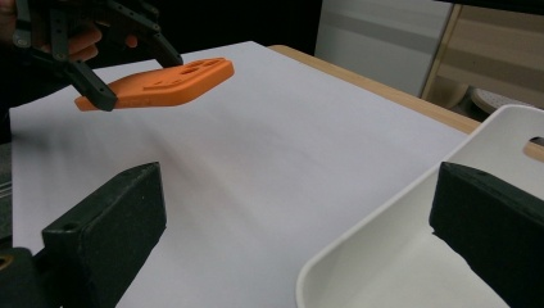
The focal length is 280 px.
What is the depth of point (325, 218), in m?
0.259
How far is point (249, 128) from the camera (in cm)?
38.3
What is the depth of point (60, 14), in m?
0.218
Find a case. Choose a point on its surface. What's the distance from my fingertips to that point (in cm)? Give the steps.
Where the fingertips would meet: pixel (293, 170), depth ≈ 11.2 cm
Case: pixel (159, 81), depth ≈ 21.9 cm
Forward = object depth - fingertip depth = 21.9 - 11.2 = 10.7 cm
Right of the fingertips ≈ -9.7 cm
Down from the fingertips ≈ -6.3 cm
Total distance = √(forward² + right² + down²) = √(10.7² + (-9.7)² + (-6.3)²) = 15.8 cm
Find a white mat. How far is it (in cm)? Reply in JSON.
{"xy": [257, 159], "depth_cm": 32.8}
